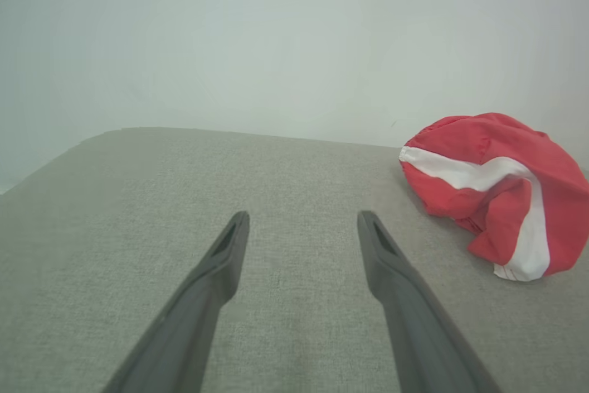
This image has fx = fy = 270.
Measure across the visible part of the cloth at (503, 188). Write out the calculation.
True span ≈ 12.3 cm
Edge pixels: (467, 228), (549, 139)
Apparent span = sqrt((549 - 467)^2 + (228 - 139)^2) = 121 px
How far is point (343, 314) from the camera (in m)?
0.202
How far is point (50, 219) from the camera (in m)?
0.245
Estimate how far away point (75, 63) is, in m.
0.535
